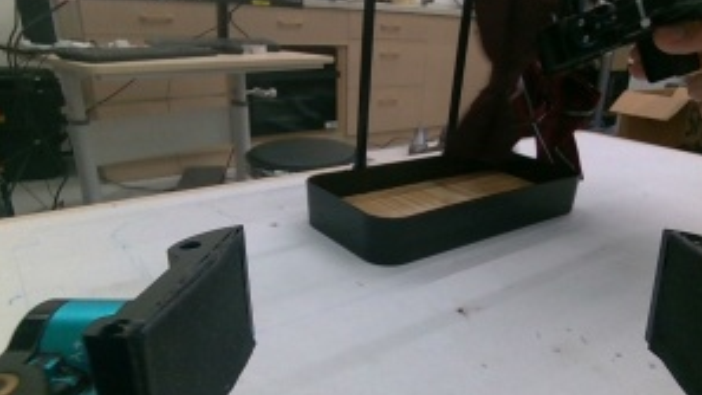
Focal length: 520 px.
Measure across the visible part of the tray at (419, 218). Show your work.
Real span ≈ 19.8 cm
Edges: (313, 226), (575, 186)
Span in the image = sqrt((575 - 313)^2 + (226 - 186)^2) = 265 px
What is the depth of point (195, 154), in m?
2.47
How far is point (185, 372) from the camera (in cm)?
7.4
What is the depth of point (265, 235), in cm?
33.9
